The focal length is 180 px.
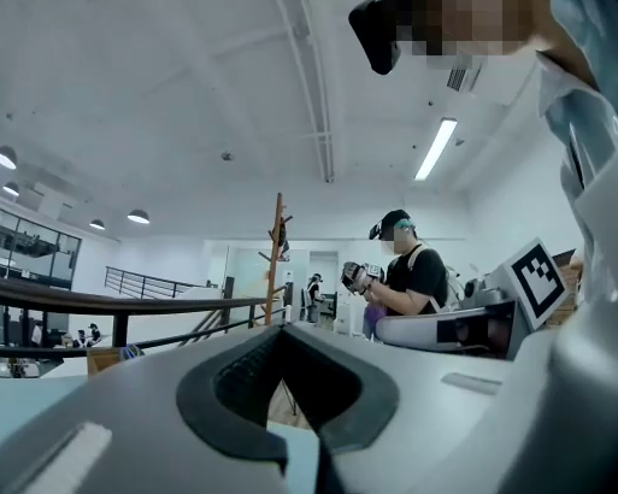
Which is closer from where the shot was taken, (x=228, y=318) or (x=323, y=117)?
(x=323, y=117)

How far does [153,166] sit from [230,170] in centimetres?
198.2

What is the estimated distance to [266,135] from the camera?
2.751 m

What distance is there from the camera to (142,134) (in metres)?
2.210

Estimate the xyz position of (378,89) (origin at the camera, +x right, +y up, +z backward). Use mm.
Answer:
(961, 1965, -1817)

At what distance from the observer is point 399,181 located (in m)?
3.573

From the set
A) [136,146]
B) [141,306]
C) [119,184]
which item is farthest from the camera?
[119,184]

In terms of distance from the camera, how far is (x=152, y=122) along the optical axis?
2038mm

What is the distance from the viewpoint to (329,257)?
18.359ft

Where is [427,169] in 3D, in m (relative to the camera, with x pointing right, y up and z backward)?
(1.790, 1.120, -2.391)

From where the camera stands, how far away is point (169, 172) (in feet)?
11.327

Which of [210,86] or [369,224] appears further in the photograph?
[369,224]

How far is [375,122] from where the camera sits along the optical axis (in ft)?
7.696

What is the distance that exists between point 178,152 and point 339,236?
3.746 m

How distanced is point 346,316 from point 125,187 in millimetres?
6995

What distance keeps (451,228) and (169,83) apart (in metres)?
5.347

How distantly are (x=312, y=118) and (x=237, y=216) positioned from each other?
102.02 inches

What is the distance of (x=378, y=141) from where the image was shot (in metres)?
2.718

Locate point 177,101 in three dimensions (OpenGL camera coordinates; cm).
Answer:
(-191.9, 221.7, -181.9)

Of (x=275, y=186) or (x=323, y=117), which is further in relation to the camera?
(x=275, y=186)

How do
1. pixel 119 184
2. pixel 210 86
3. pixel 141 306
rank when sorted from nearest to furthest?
1. pixel 141 306
2. pixel 210 86
3. pixel 119 184

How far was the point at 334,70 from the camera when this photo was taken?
1561mm

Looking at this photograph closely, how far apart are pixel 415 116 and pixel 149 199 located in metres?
6.661
